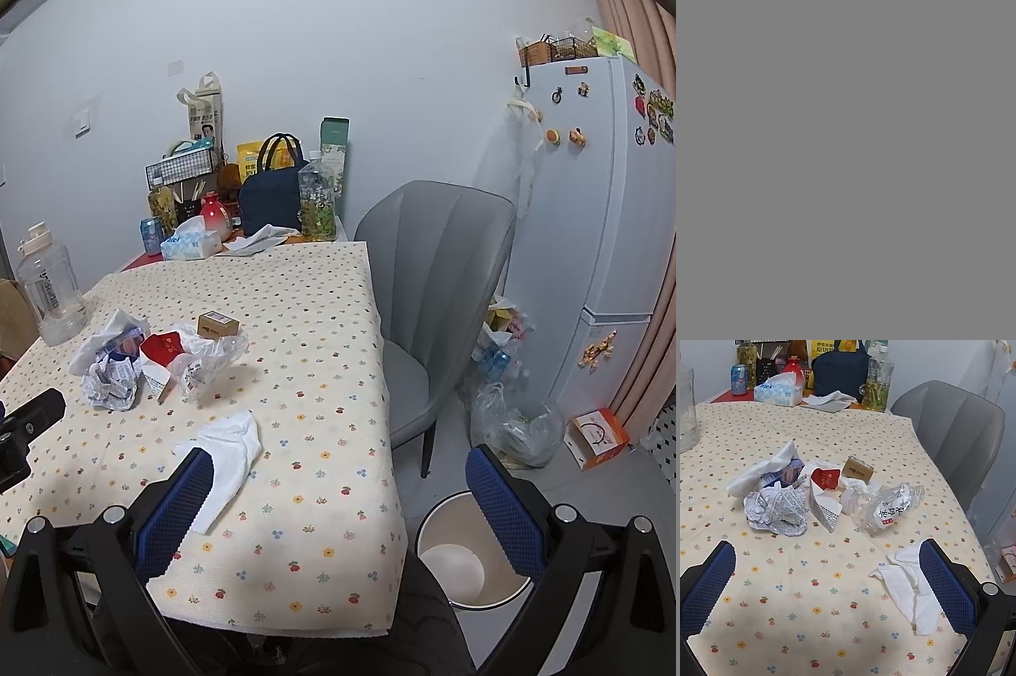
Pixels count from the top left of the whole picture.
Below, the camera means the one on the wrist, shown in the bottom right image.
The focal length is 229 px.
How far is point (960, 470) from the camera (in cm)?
68.5
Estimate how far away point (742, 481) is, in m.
0.252
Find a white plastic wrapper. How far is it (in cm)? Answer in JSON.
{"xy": [763, 472], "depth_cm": 26.4}
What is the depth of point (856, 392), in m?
0.784
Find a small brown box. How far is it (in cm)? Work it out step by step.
Position in the image: (858, 469)
Opposite edges: (844, 464), (871, 477)
Span in the image = √((871 − 844)² + (477 − 464)²) = 30 px
True span ≈ 4.7 cm
Distance from the camera = focal length × true span / span in the image = 229 × 4.7 / 30 = 35.9 cm
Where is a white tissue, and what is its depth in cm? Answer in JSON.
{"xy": [908, 584], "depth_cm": 22.6}
